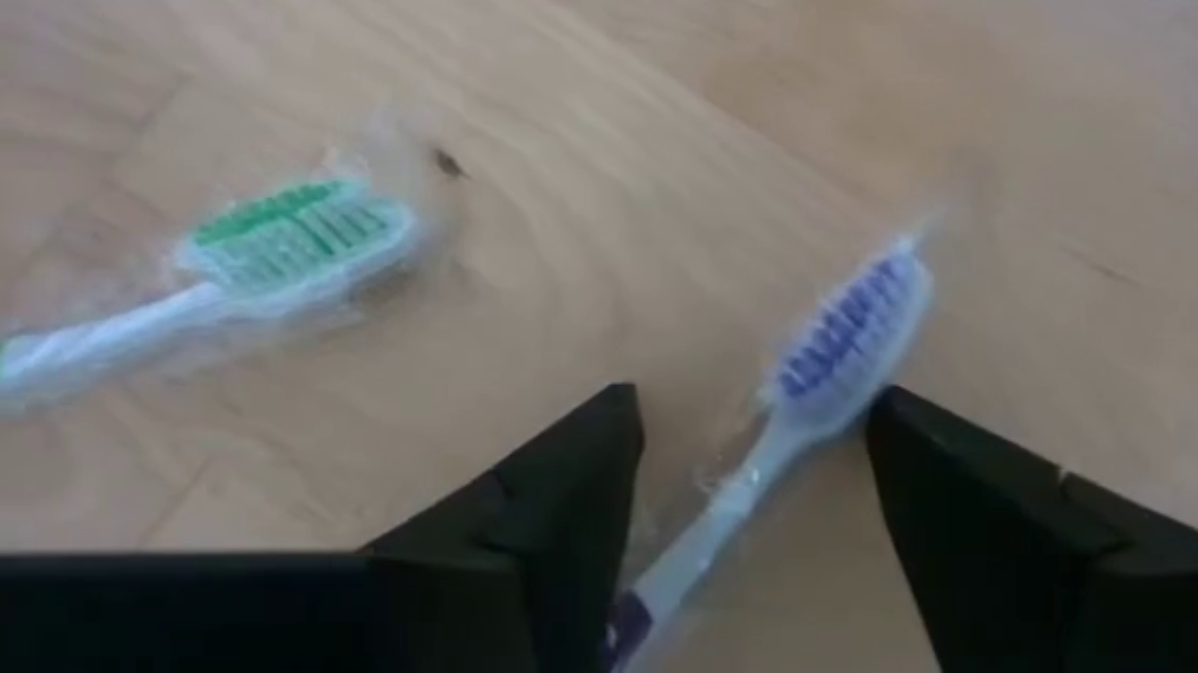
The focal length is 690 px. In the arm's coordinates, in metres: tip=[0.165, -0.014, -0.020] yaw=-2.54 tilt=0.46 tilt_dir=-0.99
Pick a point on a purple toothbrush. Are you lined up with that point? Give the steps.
Purple toothbrush: at (818, 387)
Where the gripper would land: (749, 411)
Error right in the image ≈ 0.009 m
Error up in the image ≈ 0.004 m
Image right, in the arm's axes = (cos(yaw), sin(yaw)) = (cos(-2.54), sin(-2.54)) = (-0.824, -0.566)
Image up, in the arm's axes = (-sin(yaw), cos(yaw)) = (0.566, -0.824)
Move = error right * image right + error up * image up = 0.009 * (-0.824, -0.566) + 0.004 * (0.566, -0.824) = (-0.005, -0.008) m
New position = tip + move = (0.165, -0.014) + (-0.005, -0.008) = (0.160, -0.022) m
Distance to move = sqrt((-0.005)^2 + (-0.008)^2) = 0.009 m
Lined up (within 0.02 m)? 0.009 < 0.02, so yes
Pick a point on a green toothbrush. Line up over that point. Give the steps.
Green toothbrush: at (224, 270)
Where the gripper would land: (749, 411)
Error right in the image ≈ -0.074 m
Error up in the image ≈ 0.019 m
Image right, in the arm's axes = (cos(yaw), sin(yaw)) = (cos(-2.54), sin(-2.54)) = (-0.824, -0.566)
Image up, in the arm's axes = (-sin(yaw), cos(yaw)) = (0.566, -0.824)
Move = error right * image right + error up * image up = -0.074 * (-0.824, -0.566) + 0.019 * (0.566, -0.824) = (0.072, 0.026) m
New position = tip + move = (0.165, -0.014) + (0.072, 0.026) = (0.237, 0.012) m
Distance to move = sqrt(0.072^2 + 0.026^2) = 0.077 m
Lined up before the move (within 0.02 m)? 0.077 >= 0.02, so no
